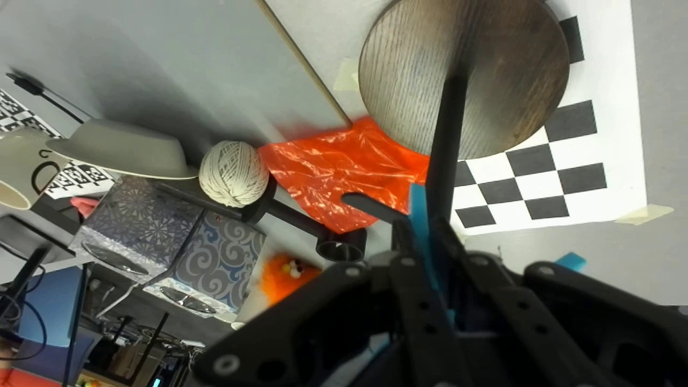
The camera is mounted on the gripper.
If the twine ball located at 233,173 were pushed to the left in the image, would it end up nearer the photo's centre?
No.
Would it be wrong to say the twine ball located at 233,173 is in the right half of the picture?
Yes.
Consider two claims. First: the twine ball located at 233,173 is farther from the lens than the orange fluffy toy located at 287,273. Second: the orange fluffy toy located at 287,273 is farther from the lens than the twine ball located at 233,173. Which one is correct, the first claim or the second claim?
The second claim.
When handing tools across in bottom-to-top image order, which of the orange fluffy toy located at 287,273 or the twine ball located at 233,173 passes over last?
The twine ball.
